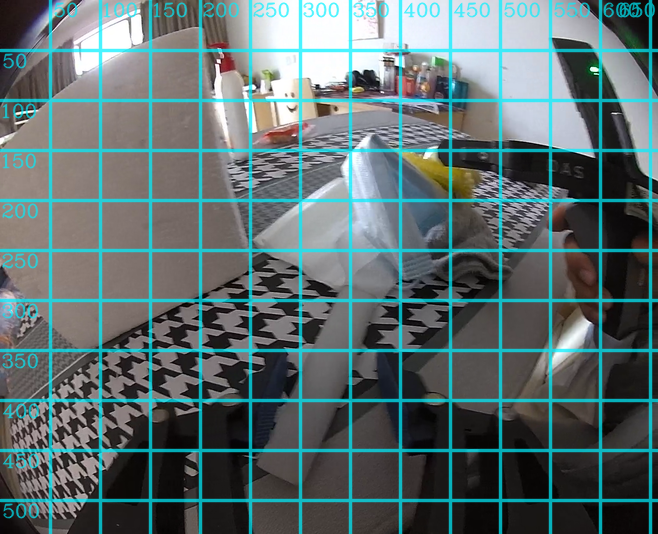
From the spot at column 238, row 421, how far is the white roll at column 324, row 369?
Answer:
About 5.4 centimeters apart.
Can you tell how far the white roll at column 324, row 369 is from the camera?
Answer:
11.7 centimeters, roughly.
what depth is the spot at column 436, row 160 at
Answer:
It's about 16.3 centimeters away.
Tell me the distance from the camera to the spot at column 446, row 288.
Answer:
Depth: 15.7 centimeters.
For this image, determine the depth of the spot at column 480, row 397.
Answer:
I'd estimate 10.7 centimeters.
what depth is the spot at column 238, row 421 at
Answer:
Looks like 7.0 centimeters.
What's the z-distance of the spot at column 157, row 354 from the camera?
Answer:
13.1 centimeters, roughly.
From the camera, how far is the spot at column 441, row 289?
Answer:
The depth is 15.7 centimeters.
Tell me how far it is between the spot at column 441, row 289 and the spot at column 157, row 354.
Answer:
My estimate is 19.1 centimeters.
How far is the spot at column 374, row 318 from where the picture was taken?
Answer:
The camera is 14.5 centimeters from the spot at column 374, row 318.
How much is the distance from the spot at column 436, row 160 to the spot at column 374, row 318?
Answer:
12.8 centimeters
